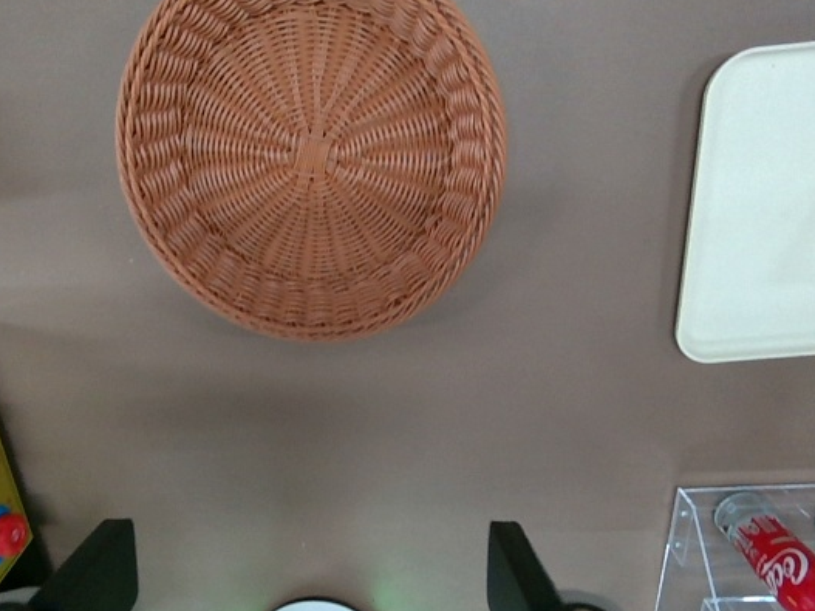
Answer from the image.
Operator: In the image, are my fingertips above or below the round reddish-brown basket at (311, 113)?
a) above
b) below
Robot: b
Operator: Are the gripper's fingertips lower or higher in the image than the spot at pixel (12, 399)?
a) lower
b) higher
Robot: a
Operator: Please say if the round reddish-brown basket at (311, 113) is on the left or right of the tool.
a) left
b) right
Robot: a
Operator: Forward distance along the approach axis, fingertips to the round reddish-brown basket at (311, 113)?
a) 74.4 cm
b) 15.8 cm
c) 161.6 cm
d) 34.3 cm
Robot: d
